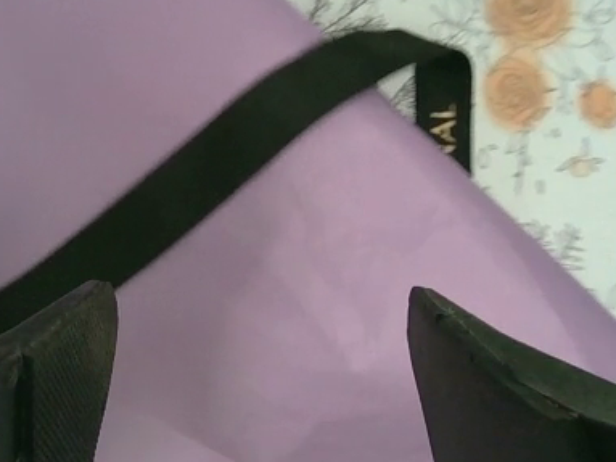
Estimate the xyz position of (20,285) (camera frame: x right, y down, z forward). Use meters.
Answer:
(-0.112, 0.021, 0.237)

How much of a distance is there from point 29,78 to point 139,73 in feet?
0.137

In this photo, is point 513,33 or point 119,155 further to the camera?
point 513,33

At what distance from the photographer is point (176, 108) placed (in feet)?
0.808

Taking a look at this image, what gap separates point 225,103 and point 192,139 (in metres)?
0.020

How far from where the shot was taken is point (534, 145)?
28.2 cm

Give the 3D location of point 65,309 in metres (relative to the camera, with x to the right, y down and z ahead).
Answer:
(-0.048, 0.016, 0.121)

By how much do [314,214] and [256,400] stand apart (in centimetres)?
7.2

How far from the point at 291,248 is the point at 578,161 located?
137 mm

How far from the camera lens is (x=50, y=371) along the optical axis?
10.3 cm

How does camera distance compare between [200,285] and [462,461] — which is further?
[200,285]

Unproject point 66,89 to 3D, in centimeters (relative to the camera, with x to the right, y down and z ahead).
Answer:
(-9.4, -5.5, 23.6)

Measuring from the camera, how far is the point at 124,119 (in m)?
0.242

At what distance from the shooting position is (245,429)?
0.234 meters

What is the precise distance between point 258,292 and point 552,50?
0.170 metres

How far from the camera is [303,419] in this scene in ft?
0.765

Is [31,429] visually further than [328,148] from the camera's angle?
No

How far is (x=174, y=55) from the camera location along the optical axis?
0.247 meters

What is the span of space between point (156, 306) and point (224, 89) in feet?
0.294

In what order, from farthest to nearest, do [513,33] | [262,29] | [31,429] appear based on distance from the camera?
[513,33] > [262,29] > [31,429]

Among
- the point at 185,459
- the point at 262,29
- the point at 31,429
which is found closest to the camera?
the point at 31,429

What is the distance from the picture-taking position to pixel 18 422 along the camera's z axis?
9.0cm

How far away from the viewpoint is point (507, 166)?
280mm
